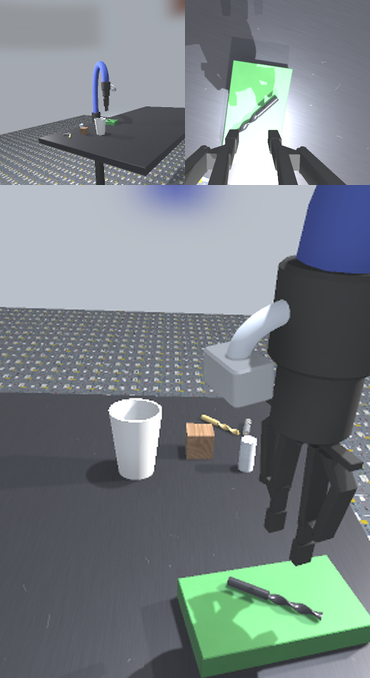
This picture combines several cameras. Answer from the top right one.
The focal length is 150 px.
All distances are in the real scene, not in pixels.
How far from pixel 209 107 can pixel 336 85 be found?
20.8cm

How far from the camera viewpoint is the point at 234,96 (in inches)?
8.13

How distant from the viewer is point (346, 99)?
0.874ft

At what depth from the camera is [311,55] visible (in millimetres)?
246

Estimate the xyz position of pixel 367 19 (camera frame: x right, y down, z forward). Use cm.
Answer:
(13.5, -11.2, 25.6)

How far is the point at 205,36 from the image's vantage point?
211mm

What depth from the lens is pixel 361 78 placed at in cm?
26.6

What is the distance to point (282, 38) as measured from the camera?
234 mm

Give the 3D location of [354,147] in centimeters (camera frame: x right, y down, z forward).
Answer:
(12.8, 9.4, 28.0)

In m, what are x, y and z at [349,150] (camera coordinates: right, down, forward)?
(0.120, 0.100, 0.280)

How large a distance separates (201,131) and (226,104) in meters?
0.063

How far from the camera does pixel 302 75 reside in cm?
24.7

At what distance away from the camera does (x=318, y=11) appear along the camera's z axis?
0.240 metres

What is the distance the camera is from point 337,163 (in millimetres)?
279
